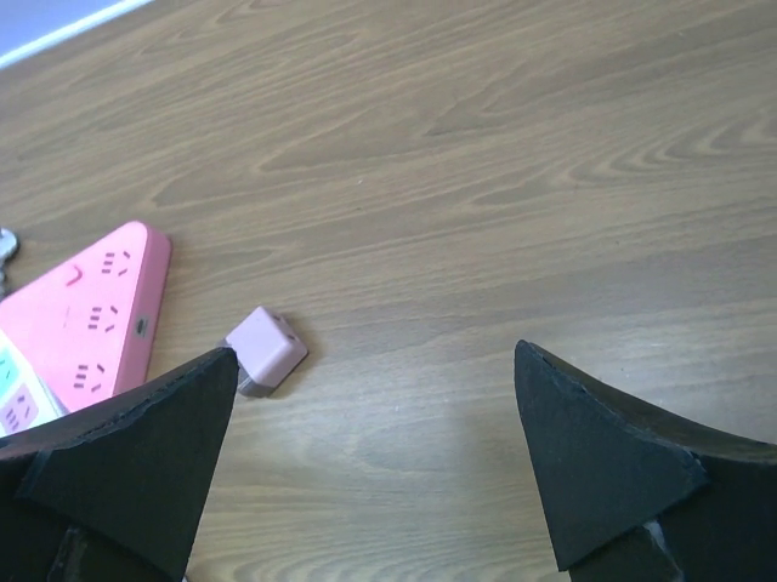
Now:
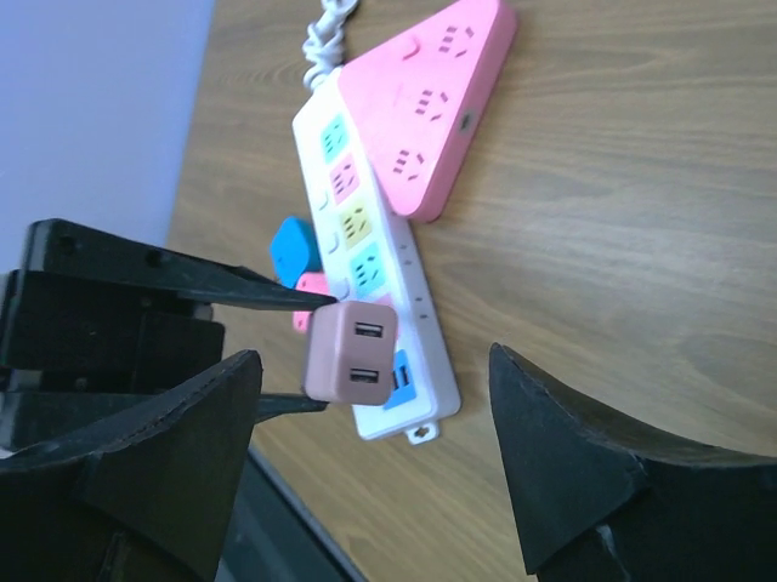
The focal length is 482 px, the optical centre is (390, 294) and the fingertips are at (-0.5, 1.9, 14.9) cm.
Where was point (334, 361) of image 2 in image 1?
out of view
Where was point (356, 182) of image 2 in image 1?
[34, 411]
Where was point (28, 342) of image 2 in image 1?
out of view
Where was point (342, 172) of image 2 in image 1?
[16, 406]
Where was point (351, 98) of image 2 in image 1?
[15, 331]
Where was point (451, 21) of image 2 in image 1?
[107, 248]
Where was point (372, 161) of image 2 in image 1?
[48, 384]
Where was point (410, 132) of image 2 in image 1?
[86, 347]
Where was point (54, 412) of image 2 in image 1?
out of view
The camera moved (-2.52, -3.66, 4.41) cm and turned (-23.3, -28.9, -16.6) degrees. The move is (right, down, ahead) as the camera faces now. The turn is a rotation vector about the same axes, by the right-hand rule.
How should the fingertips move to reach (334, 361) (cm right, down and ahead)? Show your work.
Same point in image 1: out of view, so can't triangulate
Depth ≈ 18.1 cm
Right of the camera = (x − centre x) × depth / focal length = (334 − 390) × 18.1 / 482 = -2.1 cm
Down from the camera = (y − centre y) × depth / focal length = (361 − 294) × 18.1 / 482 = 2.5 cm
Offset = (right, down, depth) − fingertips = (-2.1, 2.5, 18.1) − (-0.5, 1.9, 14.9) = (-1.6, 0.6, 3.2) cm
Between the fingers? no
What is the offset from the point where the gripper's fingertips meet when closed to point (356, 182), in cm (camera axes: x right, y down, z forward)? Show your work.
Same point in image 1: (34, 411)
Lens distortion: small
Corrected for the turn = (34, 411) rotated by (23.3, 28.9, 16.6) degrees = (334, 151)
Shift in y = 151 − 182 = -31 px
Pixels from centre = 151 − 294 = -143 px
Depth = (focal length × move down − pixels from centre × move ahead) / shift = (482 × (-3.66) − (-143) × 4.41) / (-31) = (-1764.12 − (-630.63)) / (-31) = -1133.49 / (-31) = 36.6 cm
Right of the camera = (x − centre x) × depth / focal length = (356 − 390) × 36.6 / 482 = -2.6 cm
Down from the camera = (y − centre y) × depth / focal length = (182 − 294) × 36.6 / 482 = -8.5 cm
Offset = (right, down, depth) − fingertips = (-2.6, -8.5, 36.6) − (-0.5, 1.9, 14.9) = (-2.1, -10.4, 21.7) cm
Between the fingers? no
